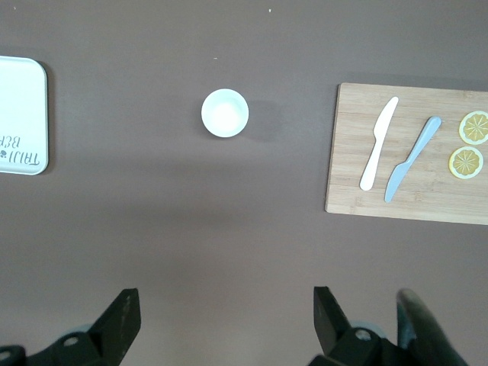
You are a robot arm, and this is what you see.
Are my fingertips within 36 inches of the wooden cutting board at column 350, row 152? Answer yes or no.
=> yes
